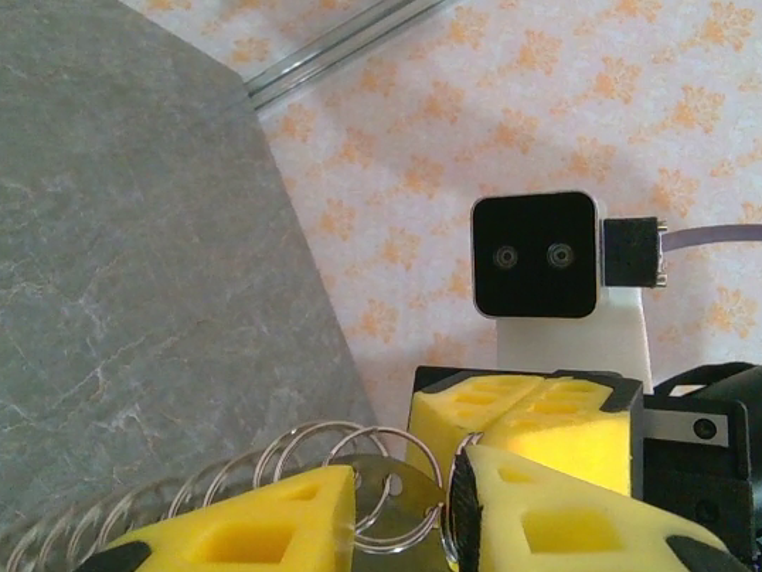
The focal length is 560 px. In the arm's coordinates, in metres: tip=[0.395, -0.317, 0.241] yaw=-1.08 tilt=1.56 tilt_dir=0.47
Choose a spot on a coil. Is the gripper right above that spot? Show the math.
Coil: pixel (20, 562)
Spot straight below the gripper: left of the image
Offset right in the image ≈ 0.053 m
Offset up in the image ≈ 0.087 m
Image right, in the arm's axes = (cos(yaw), sin(yaw)) = (cos(-1.08), sin(-1.08)) = (0.471, -0.882)
Image up, in the arm's axes = (-sin(yaw), cos(yaw)) = (0.882, 0.471)
Move = offset right × image right + offset up × image up = 0.053 × (0.471, -0.882) + 0.087 × (0.882, 0.471) = (0.102, -0.006) m
New position = tip + move = (0.395, -0.317) + (0.102, -0.006) = (0.497, -0.323) m
Length of the move = √(0.102² + (-0.006)²) = 0.102 m
Lined up (within 0.02 m)? 0.102 ≥ 0.02, so no
